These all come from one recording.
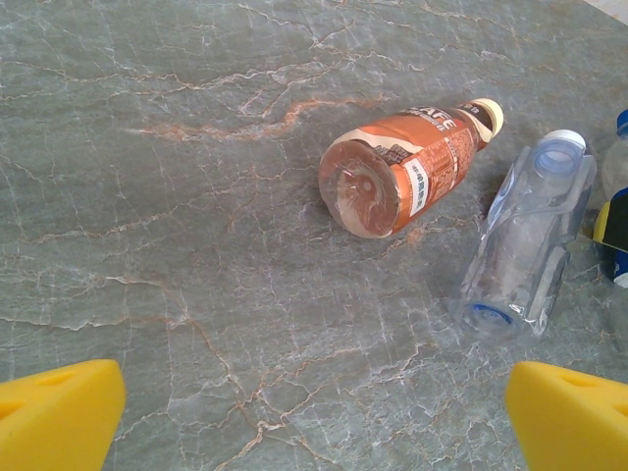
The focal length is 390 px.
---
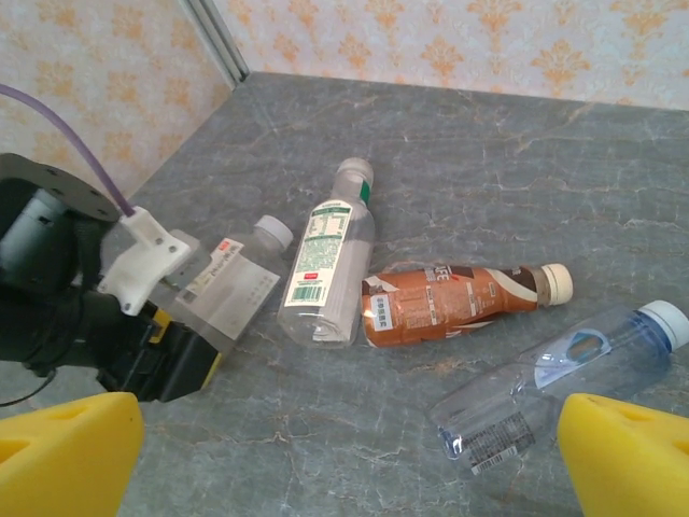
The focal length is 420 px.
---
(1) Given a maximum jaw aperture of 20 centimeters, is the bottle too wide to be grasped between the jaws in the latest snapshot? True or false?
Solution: False
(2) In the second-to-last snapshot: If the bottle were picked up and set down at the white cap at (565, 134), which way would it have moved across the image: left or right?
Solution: Right
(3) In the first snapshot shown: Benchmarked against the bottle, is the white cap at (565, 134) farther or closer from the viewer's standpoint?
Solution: Farther
